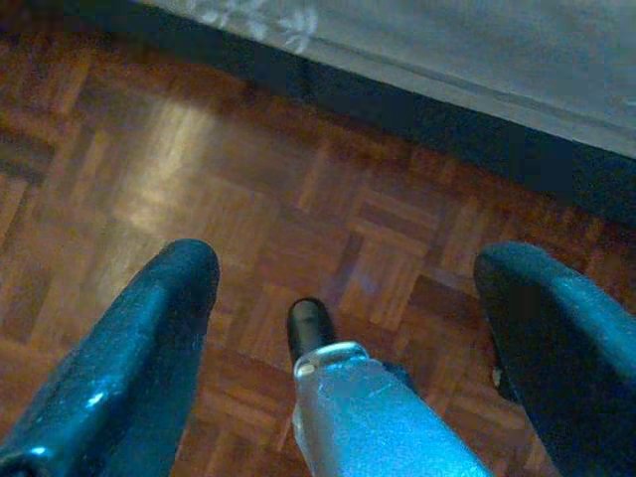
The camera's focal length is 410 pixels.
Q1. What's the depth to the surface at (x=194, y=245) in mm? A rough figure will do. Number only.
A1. 96

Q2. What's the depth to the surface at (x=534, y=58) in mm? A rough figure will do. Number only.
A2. 321

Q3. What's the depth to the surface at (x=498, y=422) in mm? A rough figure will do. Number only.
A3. 636

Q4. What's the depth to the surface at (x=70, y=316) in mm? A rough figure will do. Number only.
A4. 634

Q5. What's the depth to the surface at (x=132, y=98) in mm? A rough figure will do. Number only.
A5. 645

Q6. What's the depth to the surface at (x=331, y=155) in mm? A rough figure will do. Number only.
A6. 648

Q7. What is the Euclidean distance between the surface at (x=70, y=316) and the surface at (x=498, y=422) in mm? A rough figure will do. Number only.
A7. 700

